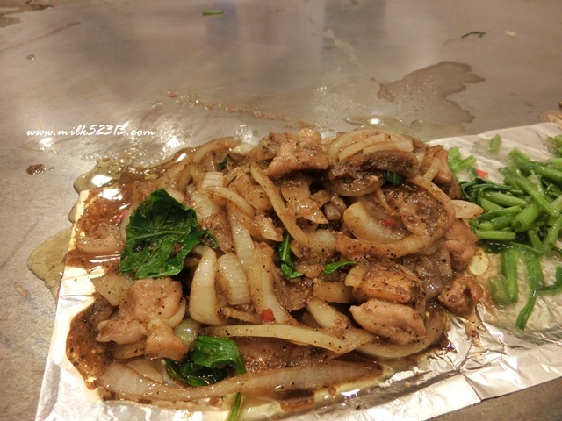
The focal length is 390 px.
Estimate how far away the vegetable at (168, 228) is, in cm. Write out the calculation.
Endpoints: (119, 270), (196, 214)
True span ≈ 6.3 cm
Span in pixels = √((196 - 119)² + (270 - 214)²) = 95 px
Depth = focal length · true span / span in pixels = 390 · 6.3 / 95 = 25.9 cm
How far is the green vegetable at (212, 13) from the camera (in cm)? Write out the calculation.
Endpoints: (202, 13), (223, 12)
True span ≈ 4.6 cm
Span in pixels = √((223 - 202)² + (13 - 12)²) = 21 px
Depth = focal length · true span / span in pixels = 390 · 4.6 / 21 = 85.4 cm
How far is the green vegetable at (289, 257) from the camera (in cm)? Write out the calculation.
Endpoints: (285, 235), (299, 277)
True span ≈ 2.7 cm
Span in pixels = √((299 - 285)² + (277 - 235)²) = 44 px
Depth = focal length · true span / span in pixels = 390 · 2.7 / 44 = 23.9 cm
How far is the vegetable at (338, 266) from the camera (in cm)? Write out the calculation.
Endpoints: (323, 273), (355, 261)
True span ≈ 2.0 cm
Span in pixels = √((355 - 323)² + (273 - 261)²) = 34 px
Depth = focal length · true span / span in pixels = 390 · 2.0 / 34 = 22.9 cm
